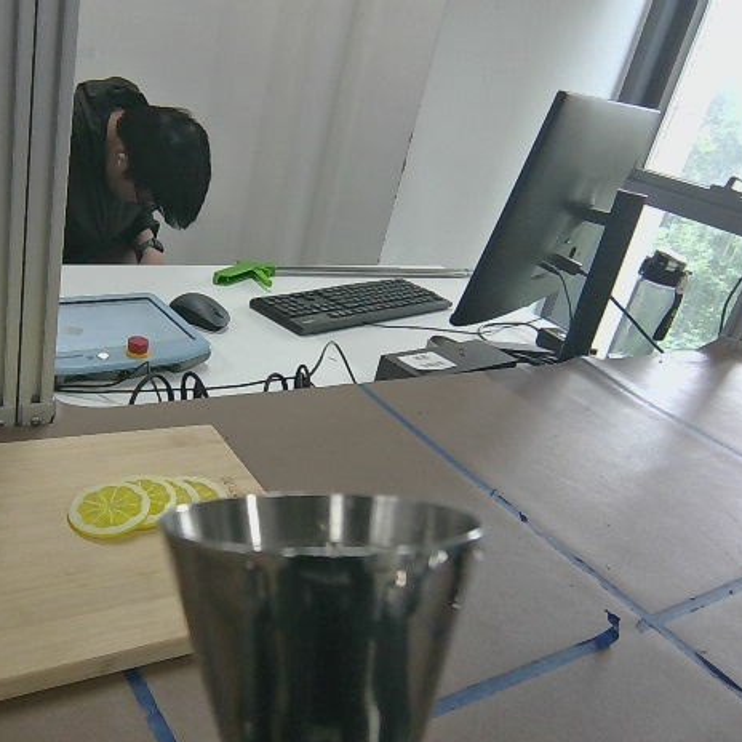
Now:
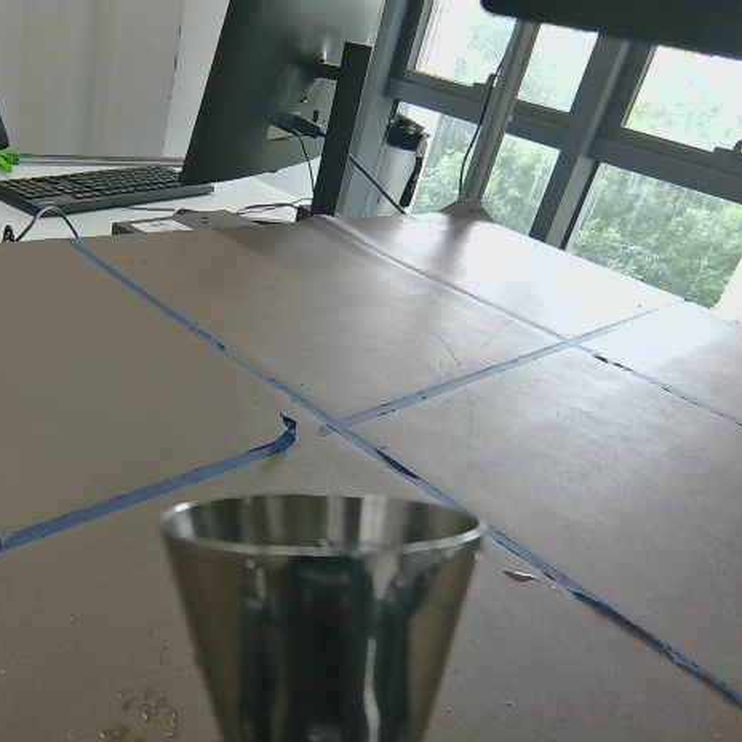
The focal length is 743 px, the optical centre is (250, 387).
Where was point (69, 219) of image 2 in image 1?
[327, 338]
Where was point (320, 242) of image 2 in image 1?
[587, 389]
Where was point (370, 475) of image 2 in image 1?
[696, 684]
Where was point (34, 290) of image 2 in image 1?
[346, 443]
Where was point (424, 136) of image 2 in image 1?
[686, 274]
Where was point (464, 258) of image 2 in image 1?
[737, 412]
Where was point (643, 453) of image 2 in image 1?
out of view
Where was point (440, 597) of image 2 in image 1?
on the gripper
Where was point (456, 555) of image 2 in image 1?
on the gripper
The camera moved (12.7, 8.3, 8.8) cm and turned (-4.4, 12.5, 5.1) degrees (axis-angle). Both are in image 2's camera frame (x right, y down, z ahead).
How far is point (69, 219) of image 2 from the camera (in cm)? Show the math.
Match in image 1: (327, 338)
Lens distortion: small
Corrected for the turn = (327, 338) rotated by (4.4, -12.5, -5.1) degrees = (157, 281)
Disparity in x = 157 - 69 = 88 px
Pixels from centre = 157 - 250 = -93 px
Depth = (focal length · move right - pixels from centre · move ahead) / disparity = (743 · 12.7 - (-93) · 8.8) / 88 = (9436.1 - (-818.4)) / 88 = 10254.5 / 88 = 116.5 cm
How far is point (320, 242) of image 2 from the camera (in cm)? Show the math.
Match in image 1: (587, 389)
Lens distortion: small
Corrected for the turn = (587, 389) rotated by (4.4, -12.5, -5.1) degrees = (404, 312)
Disparity in x = 404 - 320 = 84 px
Pixels from centre = 404 - 250 = 154 px
Depth = (focal length · move right - pixels from centre · move ahead) / disparity = (743 · 12.7 - 154 · 8.8) / 84 = (9436.1 - 1355.2) / 84 = 8080.9 / 84 = 96.2 cm
